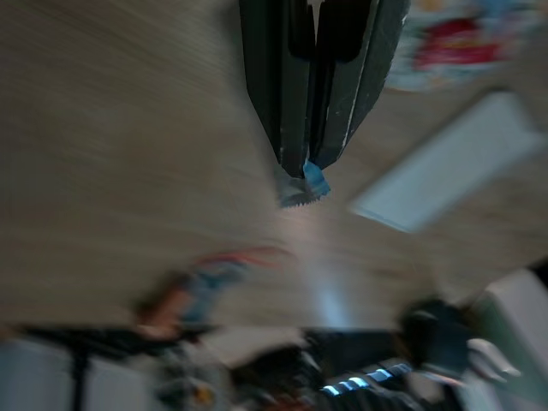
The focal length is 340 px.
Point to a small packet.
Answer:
(306, 184)

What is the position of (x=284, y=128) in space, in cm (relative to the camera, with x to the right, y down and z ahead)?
(0.3, -1.9, 8.2)

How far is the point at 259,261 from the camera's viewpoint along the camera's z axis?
17.07 inches

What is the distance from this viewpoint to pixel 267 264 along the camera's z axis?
447mm

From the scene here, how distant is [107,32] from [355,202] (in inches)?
11.24

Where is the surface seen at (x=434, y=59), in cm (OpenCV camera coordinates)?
(12.0, -11.0, 25.1)

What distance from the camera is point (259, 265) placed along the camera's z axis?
0.442 metres

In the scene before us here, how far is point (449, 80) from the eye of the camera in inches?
10.69

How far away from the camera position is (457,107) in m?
0.299

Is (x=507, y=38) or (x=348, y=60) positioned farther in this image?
(x=507, y=38)

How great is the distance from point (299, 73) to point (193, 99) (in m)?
0.170

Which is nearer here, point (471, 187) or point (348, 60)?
point (348, 60)

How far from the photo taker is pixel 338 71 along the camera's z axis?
0.229ft

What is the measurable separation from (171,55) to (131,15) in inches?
1.11

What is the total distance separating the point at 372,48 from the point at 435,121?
275 mm

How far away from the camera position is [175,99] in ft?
0.728

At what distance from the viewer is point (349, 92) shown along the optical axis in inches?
2.88
